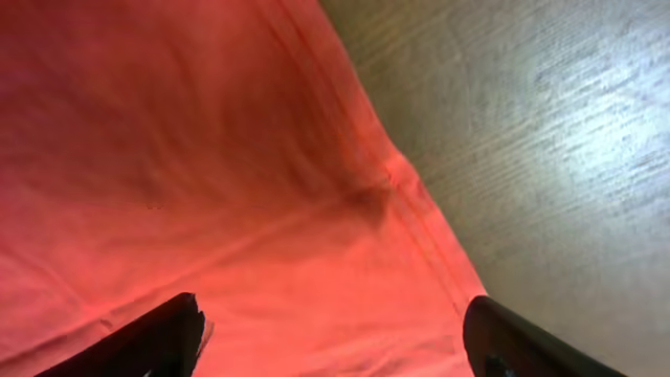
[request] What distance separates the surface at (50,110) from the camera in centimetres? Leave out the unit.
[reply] 11.9
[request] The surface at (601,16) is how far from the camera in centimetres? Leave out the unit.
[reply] 9.3
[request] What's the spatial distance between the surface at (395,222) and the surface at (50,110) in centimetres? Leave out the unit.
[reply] 13.1
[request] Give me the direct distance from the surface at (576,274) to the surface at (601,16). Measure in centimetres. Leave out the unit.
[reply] 9.8
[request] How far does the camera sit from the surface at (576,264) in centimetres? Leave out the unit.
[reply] 13.6
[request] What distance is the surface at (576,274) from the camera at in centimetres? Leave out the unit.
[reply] 13.8
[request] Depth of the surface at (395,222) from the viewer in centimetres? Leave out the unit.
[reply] 13.1
